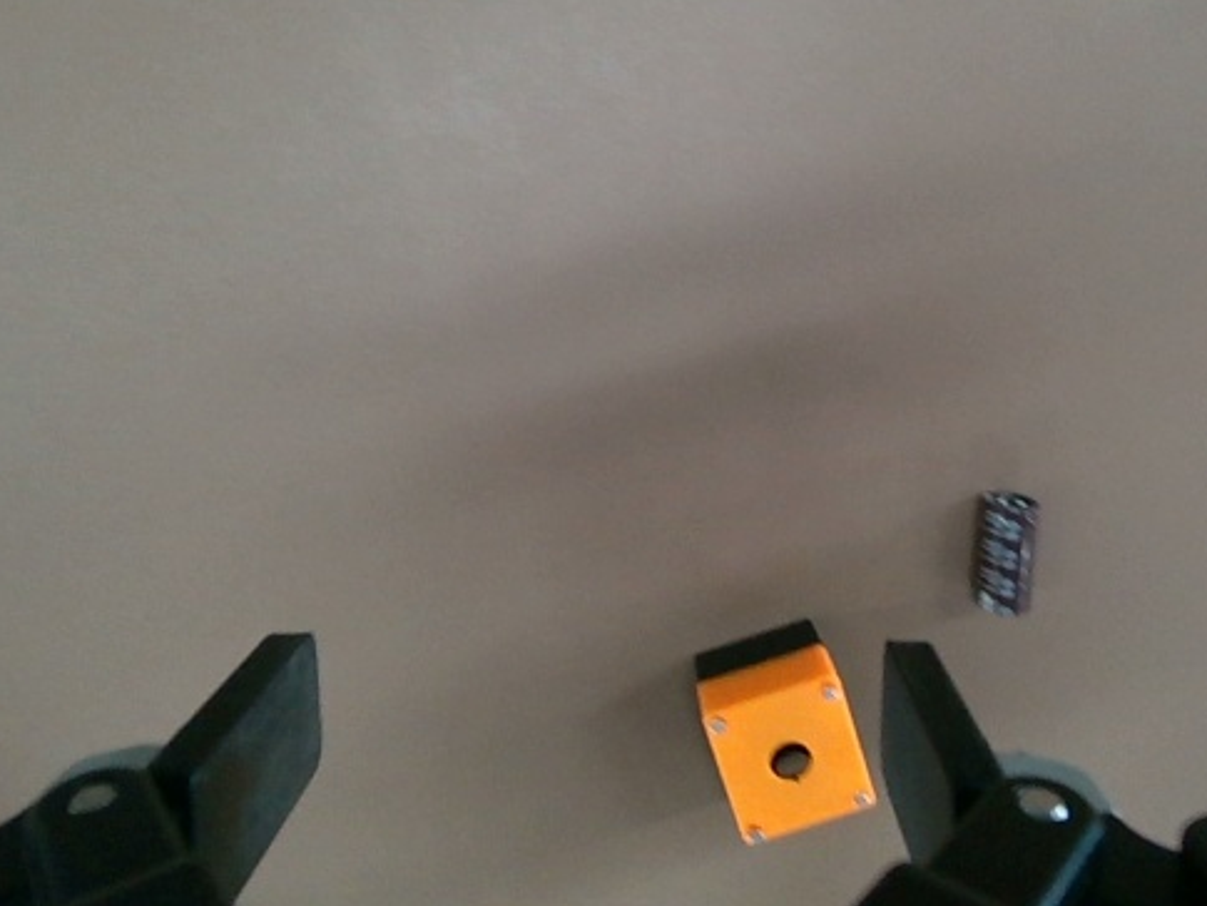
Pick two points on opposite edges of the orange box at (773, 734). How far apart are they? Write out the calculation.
Real size ~ 7.2 cm
Edges: (715, 754), (848, 709)
Size in pixels = sqrt((848 - 715)**2 + (754 - 709)**2) = 140 px
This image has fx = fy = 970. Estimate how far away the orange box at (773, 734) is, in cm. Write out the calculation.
Depth = focal length * real size / size in pixels = 970 * 7.2 / 140 = 49.9 cm
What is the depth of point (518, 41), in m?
0.486
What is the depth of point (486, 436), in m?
0.518
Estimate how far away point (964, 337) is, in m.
0.528
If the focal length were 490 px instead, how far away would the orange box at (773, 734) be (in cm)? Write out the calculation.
Depth = focal length * real size / size in pixels = 490 * 7.2 / 140 = 25.2 cm
